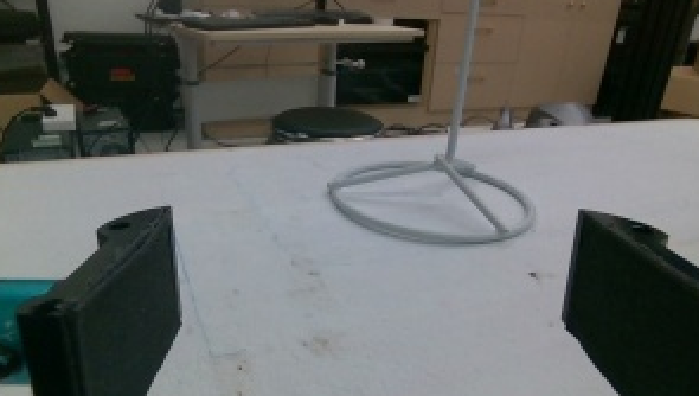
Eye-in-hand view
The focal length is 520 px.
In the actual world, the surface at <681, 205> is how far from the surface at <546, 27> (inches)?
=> about 104.0 in
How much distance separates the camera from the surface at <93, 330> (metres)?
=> about 0.065 m
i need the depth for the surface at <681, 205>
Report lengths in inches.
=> about 15.2 in
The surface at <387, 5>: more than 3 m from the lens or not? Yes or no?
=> no
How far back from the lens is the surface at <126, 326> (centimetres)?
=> about 7.5 cm
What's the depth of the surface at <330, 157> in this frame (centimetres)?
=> about 44.7 cm
